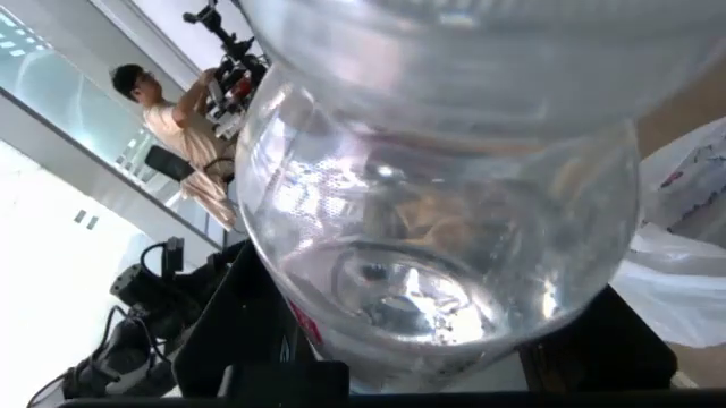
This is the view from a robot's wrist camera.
If I'm looking through this camera, how far away is the spot at pixel 690,277? Tell me briefly.
Depth: 32.7 cm.
Is distance camera to the spot at pixel 131,339 smaller than 20 cm?
No.
What distance is the spot at pixel 138,316 from the camera at? Tell me briefly.
Somewhere near 56.3 cm.
What's the spatial distance between the spot at pixel 138,316 and the spot at pixel 131,339? Tell me briefly.
3.7 cm or so.
